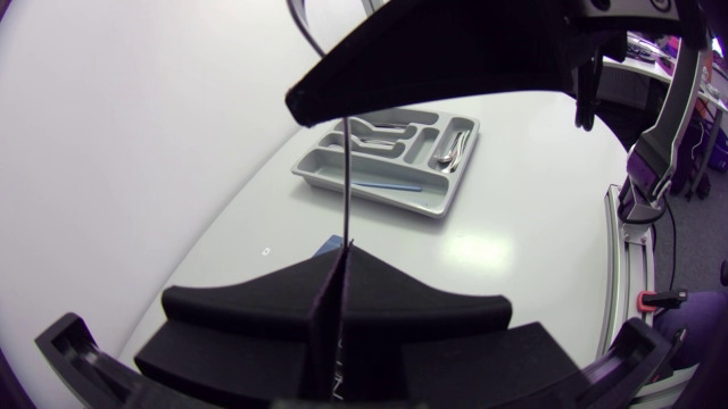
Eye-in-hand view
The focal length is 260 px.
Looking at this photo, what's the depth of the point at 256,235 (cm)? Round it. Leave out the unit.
55
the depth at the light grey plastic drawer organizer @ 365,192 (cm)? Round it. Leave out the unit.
47
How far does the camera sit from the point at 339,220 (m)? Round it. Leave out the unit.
0.50
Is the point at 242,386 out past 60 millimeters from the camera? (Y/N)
N
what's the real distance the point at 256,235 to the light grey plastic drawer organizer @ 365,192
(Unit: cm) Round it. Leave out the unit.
28
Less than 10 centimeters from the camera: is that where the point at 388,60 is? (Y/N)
Y
